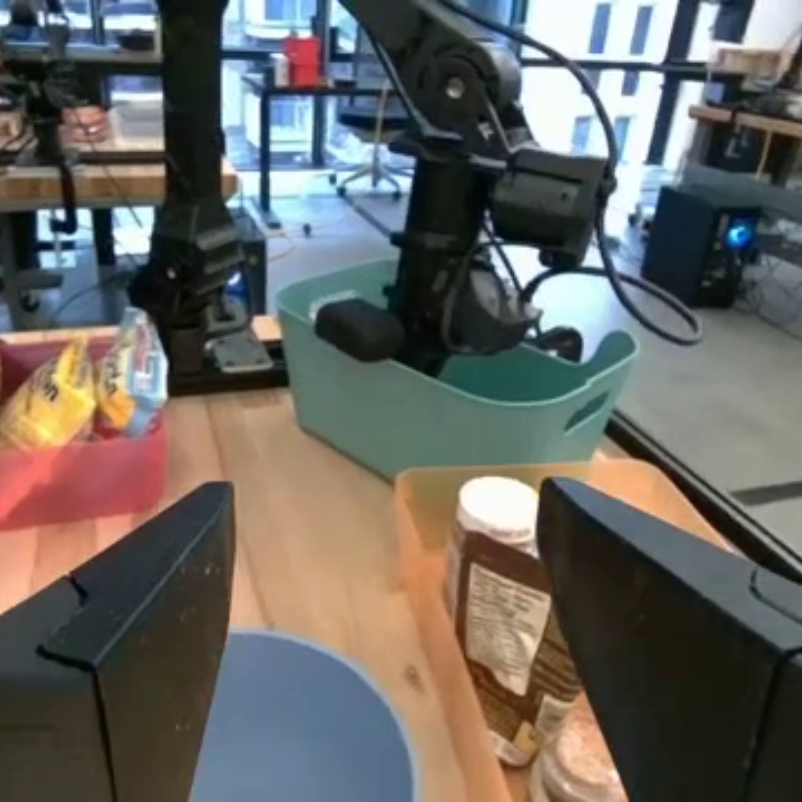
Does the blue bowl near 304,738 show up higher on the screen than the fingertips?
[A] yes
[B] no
[B]
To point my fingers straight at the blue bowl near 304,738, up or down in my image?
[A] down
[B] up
[A]
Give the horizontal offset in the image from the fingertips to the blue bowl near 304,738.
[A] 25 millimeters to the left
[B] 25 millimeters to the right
[A]
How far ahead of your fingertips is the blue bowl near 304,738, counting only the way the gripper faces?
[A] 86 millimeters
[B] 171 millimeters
[B]
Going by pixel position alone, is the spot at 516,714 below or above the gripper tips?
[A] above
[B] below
[B]
